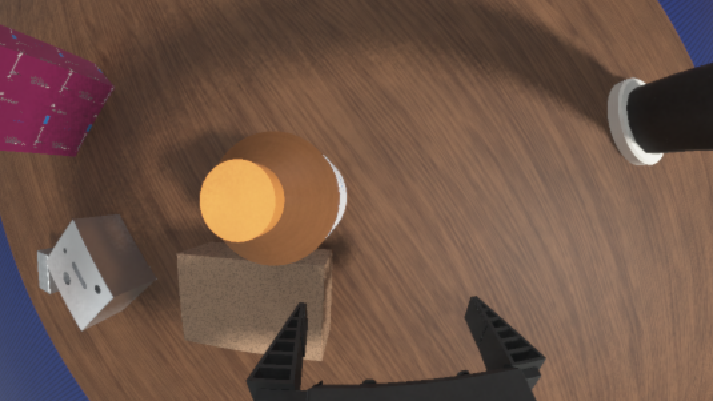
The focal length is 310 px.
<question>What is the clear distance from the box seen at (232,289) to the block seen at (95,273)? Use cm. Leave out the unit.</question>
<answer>6.4</answer>
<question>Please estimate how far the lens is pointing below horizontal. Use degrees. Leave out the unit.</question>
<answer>88</answer>
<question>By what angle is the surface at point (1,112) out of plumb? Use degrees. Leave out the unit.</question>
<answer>0</answer>
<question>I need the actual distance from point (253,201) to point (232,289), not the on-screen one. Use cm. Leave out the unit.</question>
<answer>11.2</answer>
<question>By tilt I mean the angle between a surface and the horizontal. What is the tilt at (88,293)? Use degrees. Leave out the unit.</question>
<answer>3</answer>
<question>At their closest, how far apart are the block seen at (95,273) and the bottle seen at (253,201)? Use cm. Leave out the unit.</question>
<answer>13.4</answer>
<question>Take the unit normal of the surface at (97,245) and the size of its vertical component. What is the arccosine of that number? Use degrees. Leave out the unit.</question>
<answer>90</answer>
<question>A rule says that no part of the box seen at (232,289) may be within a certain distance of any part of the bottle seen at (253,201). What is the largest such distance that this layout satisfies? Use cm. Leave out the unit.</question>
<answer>0.8</answer>
